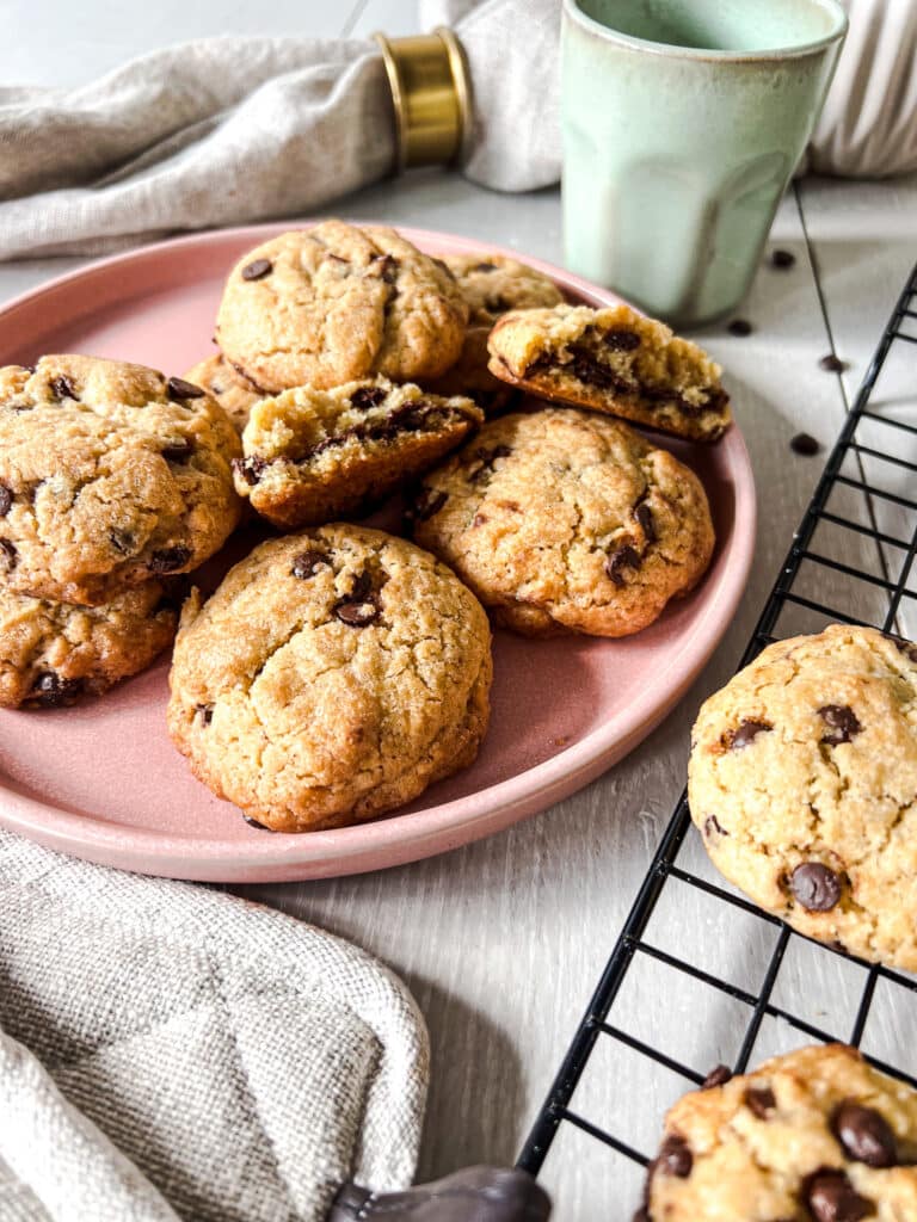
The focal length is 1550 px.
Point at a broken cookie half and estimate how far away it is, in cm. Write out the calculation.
Position in the image: (613, 366)
Edge pixels: (493, 329), (727, 403)
Size in the image = √((727 - 493)² + (403 - 329)²) = 245 px
Actual size ≈ 6.4 cm
Depth = focal length × actual size / size in the image = 1550 × 6.4 / 245 = 40.5 cm
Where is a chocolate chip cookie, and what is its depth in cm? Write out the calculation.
Position in the image: (328, 679)
Edge pixels: (172, 739), (486, 616)
Size in the image = √((486 - 172)² + (739 - 616)²) = 337 px
Actual size ≈ 8.0 cm
Depth = focal length × actual size / size in the image = 1550 × 8.0 / 337 = 36.8 cm
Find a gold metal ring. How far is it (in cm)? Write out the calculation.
Position in the image: (428, 97)
Edge pixels: (422, 35), (436, 164)
Size in the image = √((436 - 422)² + (164 - 35)²) = 130 px
Actual size ≈ 4.7 cm
Depth = focal length × actual size / size in the image = 1550 × 4.7 / 130 = 56.0 cm
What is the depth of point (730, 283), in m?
0.497
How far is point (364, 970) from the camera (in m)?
0.345
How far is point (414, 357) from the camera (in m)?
0.405
